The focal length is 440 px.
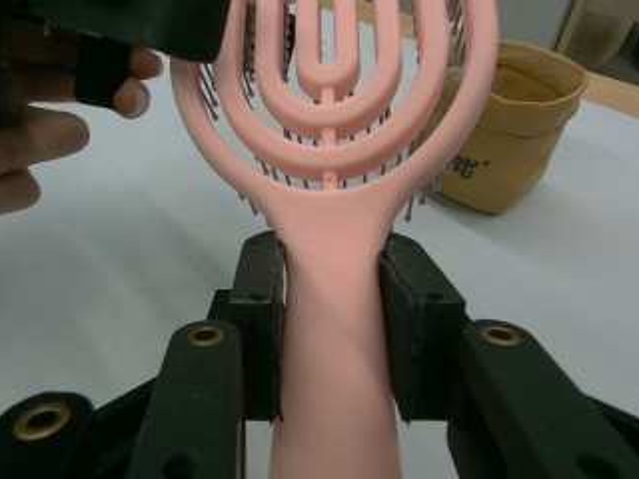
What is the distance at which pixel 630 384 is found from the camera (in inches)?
7.91

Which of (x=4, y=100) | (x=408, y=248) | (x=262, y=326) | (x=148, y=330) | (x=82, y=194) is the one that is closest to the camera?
(x=262, y=326)

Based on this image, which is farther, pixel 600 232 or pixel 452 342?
pixel 600 232

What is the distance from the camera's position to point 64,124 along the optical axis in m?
0.187

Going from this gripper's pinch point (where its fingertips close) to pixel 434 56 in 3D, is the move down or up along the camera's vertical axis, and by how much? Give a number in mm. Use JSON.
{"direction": "up", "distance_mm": 52}

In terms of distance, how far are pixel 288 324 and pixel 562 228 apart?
23.3 centimetres

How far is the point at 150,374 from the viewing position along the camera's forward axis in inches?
8.03

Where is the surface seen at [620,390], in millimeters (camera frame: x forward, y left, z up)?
(199, -132, -66)

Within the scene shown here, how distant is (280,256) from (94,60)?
0.488 feet

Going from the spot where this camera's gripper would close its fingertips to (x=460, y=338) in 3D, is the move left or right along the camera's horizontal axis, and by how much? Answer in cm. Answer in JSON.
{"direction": "right", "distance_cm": 2.3}

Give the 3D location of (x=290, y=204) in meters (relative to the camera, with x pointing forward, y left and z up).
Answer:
(0.106, 0.007, 0.009)

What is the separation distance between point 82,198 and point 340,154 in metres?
0.249

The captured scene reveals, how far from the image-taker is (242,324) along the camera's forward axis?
0.075 m

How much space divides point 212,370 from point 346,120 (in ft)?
0.250

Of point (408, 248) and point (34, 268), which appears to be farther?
point (34, 268)

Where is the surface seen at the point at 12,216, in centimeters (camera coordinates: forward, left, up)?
(28.0, 20.8, 1.6)

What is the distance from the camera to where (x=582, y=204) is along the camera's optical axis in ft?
0.924

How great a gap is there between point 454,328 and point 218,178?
255mm

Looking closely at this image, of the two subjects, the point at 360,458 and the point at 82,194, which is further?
the point at 82,194

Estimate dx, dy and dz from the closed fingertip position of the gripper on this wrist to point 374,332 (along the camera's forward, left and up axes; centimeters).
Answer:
(-2.1, -1.0, -1.3)

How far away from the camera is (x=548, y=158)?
0.847ft

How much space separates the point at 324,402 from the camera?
0.276 feet

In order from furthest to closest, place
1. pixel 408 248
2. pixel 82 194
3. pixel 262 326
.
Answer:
pixel 82 194, pixel 408 248, pixel 262 326

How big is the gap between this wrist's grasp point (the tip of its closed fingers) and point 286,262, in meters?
0.016

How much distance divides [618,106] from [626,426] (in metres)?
0.415

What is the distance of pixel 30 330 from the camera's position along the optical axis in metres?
0.220

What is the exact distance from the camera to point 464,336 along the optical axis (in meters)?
0.074
